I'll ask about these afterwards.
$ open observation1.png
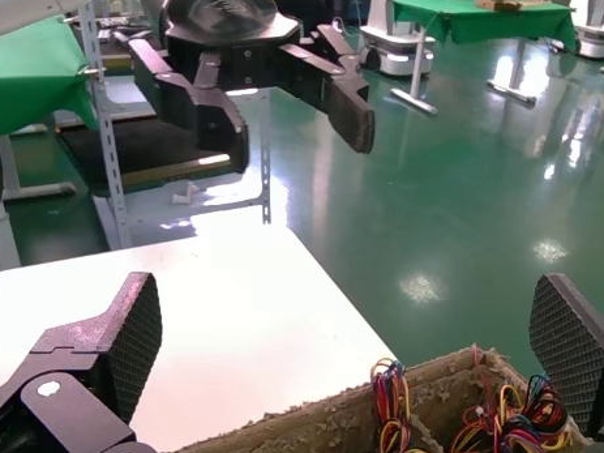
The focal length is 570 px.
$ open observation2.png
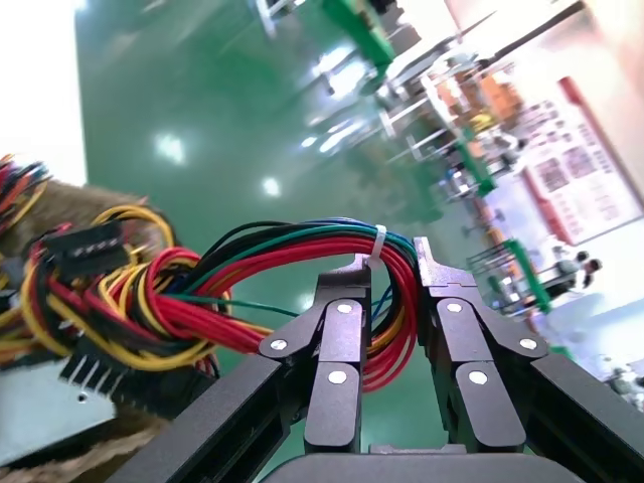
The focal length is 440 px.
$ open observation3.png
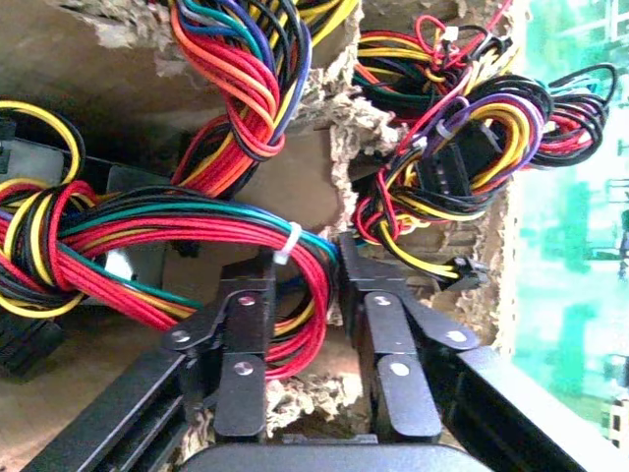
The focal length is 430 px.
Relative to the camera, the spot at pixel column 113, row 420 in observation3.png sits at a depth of seven centimetres.
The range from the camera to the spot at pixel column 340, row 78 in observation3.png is fourteen centimetres.
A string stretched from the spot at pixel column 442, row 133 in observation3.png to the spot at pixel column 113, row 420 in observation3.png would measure fourteen centimetres.
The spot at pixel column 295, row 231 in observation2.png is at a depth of fourteen centimetres.
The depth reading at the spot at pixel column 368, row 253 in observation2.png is fourteen centimetres.
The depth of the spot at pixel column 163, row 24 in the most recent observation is ten centimetres.
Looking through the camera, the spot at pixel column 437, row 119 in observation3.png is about sixteen centimetres away.
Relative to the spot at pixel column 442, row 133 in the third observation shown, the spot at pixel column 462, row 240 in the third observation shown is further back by four centimetres.
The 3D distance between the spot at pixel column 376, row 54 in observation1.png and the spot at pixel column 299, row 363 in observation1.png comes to three hundred thirty-four centimetres.
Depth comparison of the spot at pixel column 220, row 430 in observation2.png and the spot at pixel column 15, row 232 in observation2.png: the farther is the spot at pixel column 15, row 232 in observation2.png.
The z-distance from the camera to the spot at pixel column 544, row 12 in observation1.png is three hundred thirty-six centimetres.
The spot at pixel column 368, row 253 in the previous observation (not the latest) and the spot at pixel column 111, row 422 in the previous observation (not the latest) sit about twenty-nine centimetres from each other.
